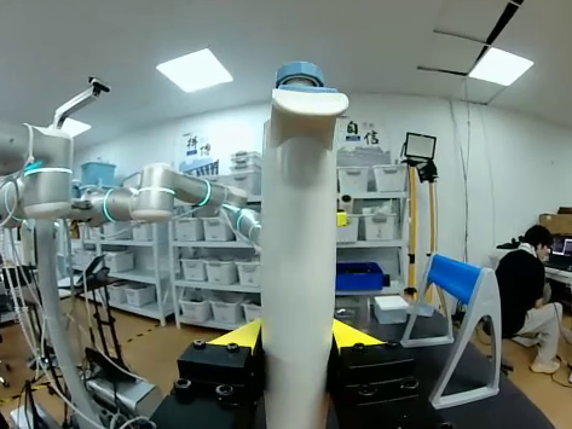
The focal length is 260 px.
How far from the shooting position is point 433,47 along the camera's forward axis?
1.62 meters

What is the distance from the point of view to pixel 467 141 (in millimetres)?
2380

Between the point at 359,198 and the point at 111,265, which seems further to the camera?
the point at 111,265

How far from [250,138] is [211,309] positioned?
198.1cm

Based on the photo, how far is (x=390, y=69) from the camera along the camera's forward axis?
2112mm

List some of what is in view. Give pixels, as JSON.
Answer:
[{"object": "pipette", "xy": [299, 261]}]

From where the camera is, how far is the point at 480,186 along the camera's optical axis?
232.7 cm

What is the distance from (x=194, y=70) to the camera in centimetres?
208.7

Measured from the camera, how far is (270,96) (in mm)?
2828

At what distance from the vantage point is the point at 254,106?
2.94 metres

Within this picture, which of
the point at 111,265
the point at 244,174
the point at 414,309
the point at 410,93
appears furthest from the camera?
the point at 111,265

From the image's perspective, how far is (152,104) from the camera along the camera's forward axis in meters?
2.72

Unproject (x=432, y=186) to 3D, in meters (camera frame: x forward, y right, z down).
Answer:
(2.080, 1.348, -0.275)

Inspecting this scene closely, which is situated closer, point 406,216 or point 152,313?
point 406,216

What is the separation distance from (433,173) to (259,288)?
189.2cm

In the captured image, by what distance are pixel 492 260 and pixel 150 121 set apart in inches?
183.85

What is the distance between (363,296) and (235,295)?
4.430ft

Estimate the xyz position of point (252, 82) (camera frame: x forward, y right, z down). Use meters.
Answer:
(2.505, -0.379, -1.437)
